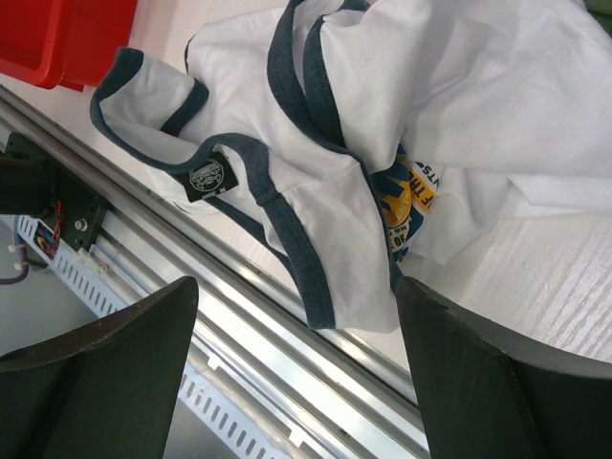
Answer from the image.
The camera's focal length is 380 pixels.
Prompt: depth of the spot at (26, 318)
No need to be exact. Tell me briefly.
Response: Somewhere near 48 cm.

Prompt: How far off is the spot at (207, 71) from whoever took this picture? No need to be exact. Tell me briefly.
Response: That's 28 cm.

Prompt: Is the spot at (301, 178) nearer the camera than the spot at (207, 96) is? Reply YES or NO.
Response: YES

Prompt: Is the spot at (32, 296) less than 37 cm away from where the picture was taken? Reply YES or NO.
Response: NO

